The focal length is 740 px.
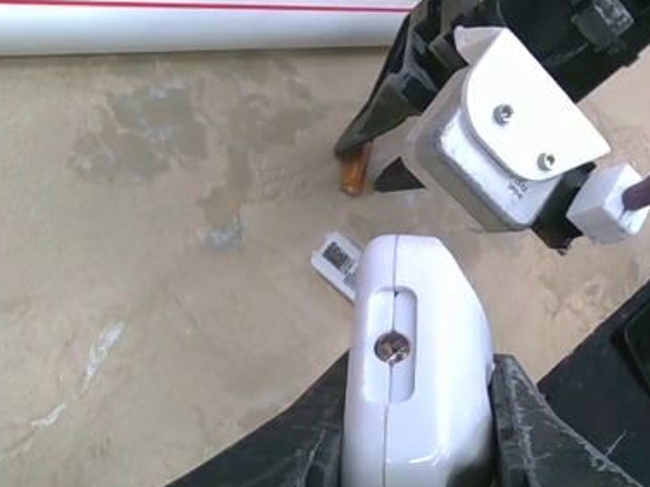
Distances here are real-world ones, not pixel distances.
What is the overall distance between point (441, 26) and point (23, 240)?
167 mm

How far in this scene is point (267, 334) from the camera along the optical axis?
32.1 cm

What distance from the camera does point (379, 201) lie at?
0.381 metres

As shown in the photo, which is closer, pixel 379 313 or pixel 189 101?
pixel 379 313

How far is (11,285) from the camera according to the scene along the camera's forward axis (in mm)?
275

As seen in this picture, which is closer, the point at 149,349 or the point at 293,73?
the point at 149,349

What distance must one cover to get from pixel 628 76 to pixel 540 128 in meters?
0.433

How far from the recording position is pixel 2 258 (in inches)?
10.92

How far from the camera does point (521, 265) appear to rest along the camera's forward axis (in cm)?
42.6

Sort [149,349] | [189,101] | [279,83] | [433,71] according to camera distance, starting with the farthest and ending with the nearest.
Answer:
[279,83] > [189,101] > [149,349] > [433,71]

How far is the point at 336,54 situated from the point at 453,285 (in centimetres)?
30.6

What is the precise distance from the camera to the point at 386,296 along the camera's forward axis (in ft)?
0.366

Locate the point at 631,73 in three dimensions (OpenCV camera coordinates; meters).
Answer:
(0.256, -0.144, 0.588)

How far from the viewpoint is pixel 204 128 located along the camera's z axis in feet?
1.113

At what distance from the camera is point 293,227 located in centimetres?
34.7

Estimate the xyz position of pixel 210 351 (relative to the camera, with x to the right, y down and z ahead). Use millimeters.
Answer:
(-43, 42, 306)

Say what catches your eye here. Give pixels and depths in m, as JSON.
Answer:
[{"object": "remote", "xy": [414, 306], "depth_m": 0.110}]

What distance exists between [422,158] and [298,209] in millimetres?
142
